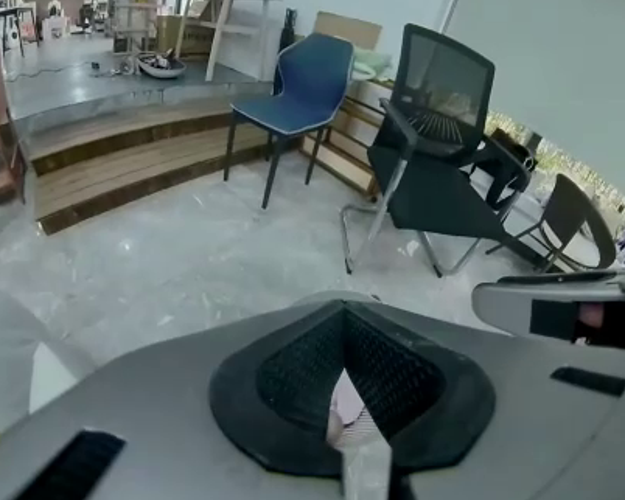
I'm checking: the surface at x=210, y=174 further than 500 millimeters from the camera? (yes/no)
Yes

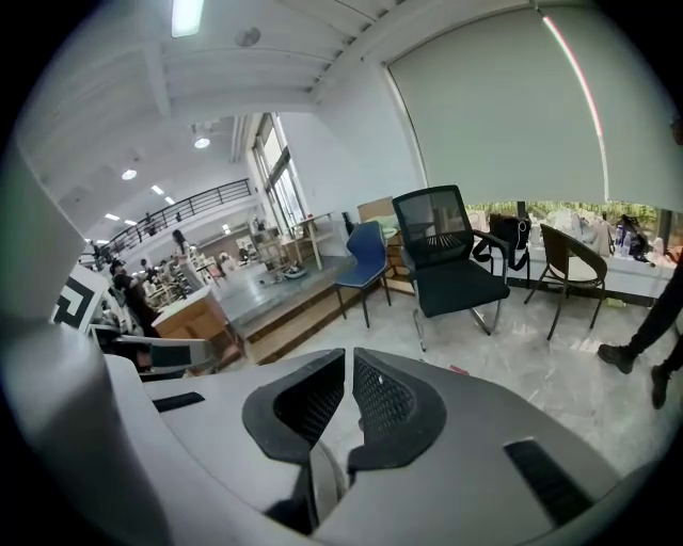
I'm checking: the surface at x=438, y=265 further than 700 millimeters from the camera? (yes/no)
Yes

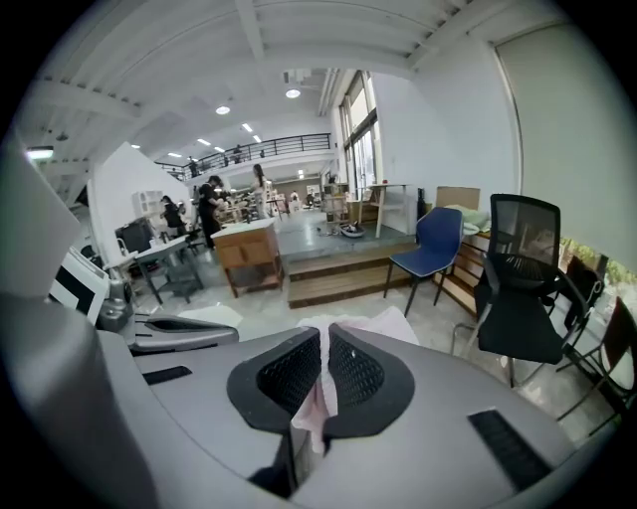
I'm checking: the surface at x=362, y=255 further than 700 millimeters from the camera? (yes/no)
Yes

